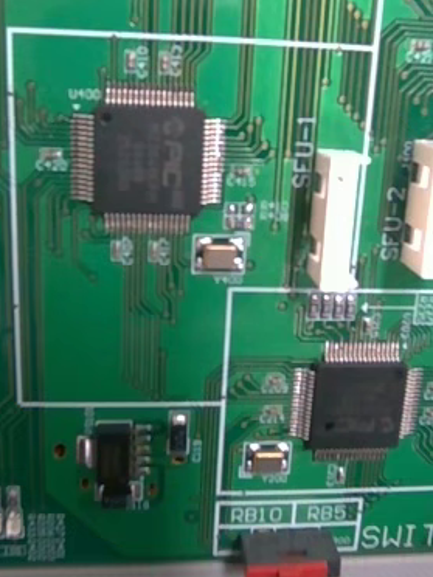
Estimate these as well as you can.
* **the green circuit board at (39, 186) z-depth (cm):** 5.5
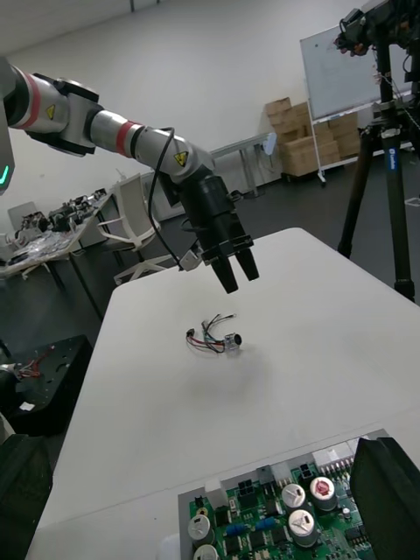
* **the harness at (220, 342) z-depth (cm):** 75.0
